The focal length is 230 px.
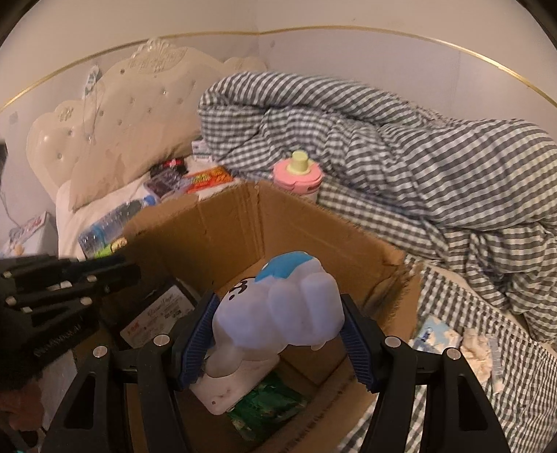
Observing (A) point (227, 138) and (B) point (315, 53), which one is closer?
(A) point (227, 138)

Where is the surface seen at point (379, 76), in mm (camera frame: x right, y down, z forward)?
(545, -821, 933)

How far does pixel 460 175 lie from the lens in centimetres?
26.7

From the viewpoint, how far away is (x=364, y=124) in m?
0.436

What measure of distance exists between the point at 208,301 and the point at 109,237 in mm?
440

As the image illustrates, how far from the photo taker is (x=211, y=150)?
0.556m

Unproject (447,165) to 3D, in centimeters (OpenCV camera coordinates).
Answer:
(27.0, -10.1, 27.7)

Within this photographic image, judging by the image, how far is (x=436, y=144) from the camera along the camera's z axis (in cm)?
27.9

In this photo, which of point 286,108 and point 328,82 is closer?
point 328,82

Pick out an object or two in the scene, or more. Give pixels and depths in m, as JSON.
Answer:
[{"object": "green packet", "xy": [266, 409], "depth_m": 0.179}, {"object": "tissue packet", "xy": [432, 334], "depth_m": 0.239}]

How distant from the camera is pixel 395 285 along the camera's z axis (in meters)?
0.188

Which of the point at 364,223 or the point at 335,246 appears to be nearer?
the point at 335,246

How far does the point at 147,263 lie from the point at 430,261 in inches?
18.76

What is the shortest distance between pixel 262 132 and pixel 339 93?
20.4cm

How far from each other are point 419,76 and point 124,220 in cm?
134.3

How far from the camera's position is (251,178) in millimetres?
574

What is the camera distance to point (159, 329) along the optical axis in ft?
0.733

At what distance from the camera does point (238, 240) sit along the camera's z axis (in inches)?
12.87
